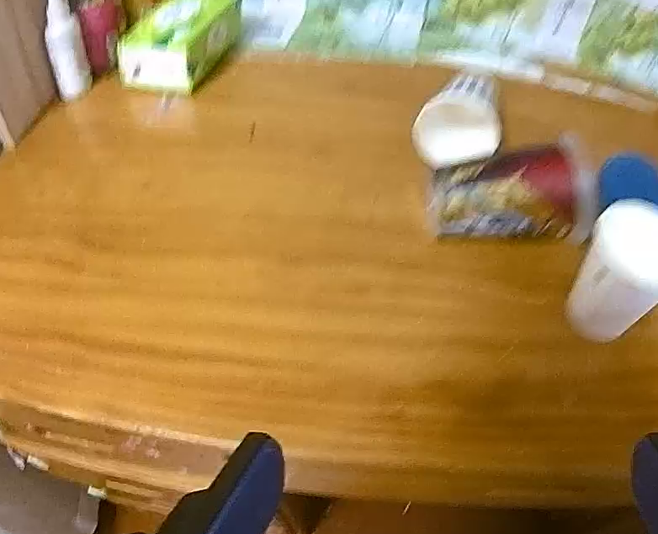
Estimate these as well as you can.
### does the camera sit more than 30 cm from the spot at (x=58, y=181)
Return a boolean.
true

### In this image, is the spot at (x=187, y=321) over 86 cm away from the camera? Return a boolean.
false

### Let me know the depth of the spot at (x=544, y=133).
about 48.2 cm

